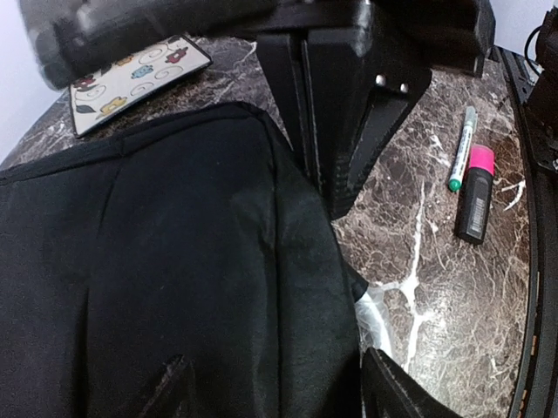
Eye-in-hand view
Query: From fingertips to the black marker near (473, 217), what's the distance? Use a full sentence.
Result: The gap from the gripper tips to the black marker near (473, 217) is around 208 mm.
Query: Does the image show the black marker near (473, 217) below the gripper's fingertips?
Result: No.
